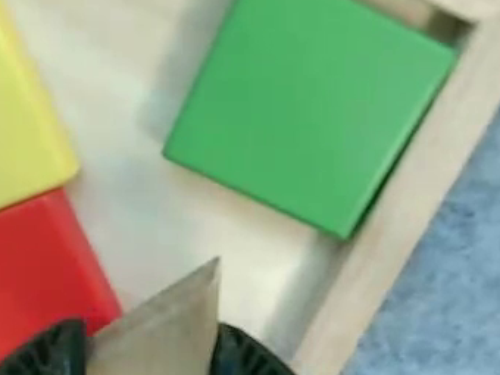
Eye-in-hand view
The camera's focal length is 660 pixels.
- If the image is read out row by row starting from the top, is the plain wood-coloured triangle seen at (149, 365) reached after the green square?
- Yes.
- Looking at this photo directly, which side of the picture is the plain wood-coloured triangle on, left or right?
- Left.
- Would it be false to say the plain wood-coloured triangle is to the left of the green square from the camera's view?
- No.
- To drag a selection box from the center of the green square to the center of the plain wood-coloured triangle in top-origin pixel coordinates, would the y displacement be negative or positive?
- Positive.
